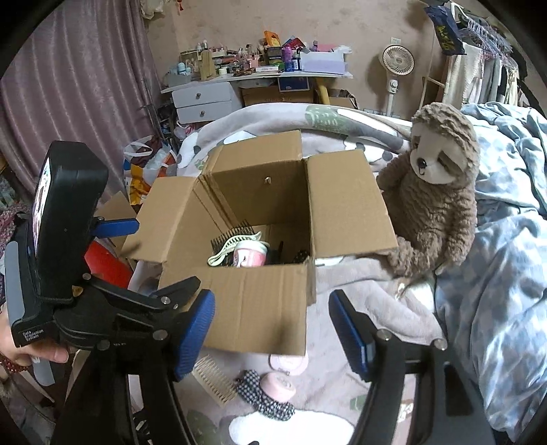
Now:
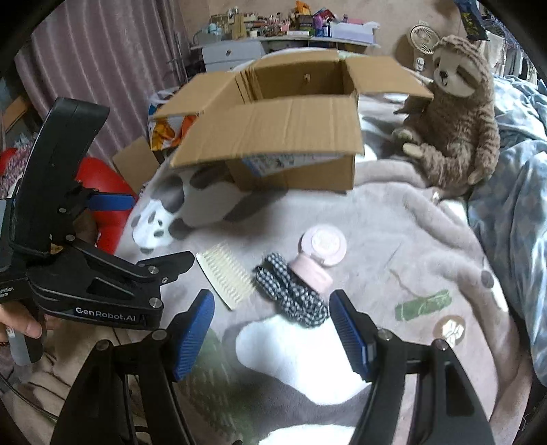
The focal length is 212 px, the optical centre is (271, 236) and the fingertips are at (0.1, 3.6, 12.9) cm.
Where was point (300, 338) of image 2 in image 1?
[275, 428]
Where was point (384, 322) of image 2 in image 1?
[340, 412]
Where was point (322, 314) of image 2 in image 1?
[288, 414]
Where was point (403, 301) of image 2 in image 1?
[357, 394]
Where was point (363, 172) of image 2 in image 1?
[327, 280]
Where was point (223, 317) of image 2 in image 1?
[217, 411]
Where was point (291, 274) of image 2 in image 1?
[262, 391]
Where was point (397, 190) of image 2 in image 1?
[360, 294]
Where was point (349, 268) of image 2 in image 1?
[311, 374]
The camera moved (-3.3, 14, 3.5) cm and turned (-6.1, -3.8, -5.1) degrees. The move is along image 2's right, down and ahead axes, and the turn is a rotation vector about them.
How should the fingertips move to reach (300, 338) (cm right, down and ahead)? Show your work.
In image 1: (275, 428)
Lens distortion: too large to triangulate
Depth ≈ 20.1 cm
Right of the camera ≈ 3.1 cm
Down from the camera ≈ 10.6 cm
From the fingertips = (right, down, depth) - fingertips = (3.1, 10.6, 20.1) - (0.1, 3.6, 12.9) = (3.0, 7.0, 7.2) cm
Between the fingers? no
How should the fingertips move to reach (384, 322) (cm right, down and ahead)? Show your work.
In image 1: (340, 412)
Lens distortion: too large to triangulate
Depth ≈ 19.4 cm
Right of the camera ≈ 12.4 cm
Down from the camera ≈ 9.4 cm
From the fingertips = (right, down, depth) - fingertips = (12.4, 9.4, 19.4) - (0.1, 3.6, 12.9) = (12.3, 5.8, 6.5) cm
Between the fingers? no
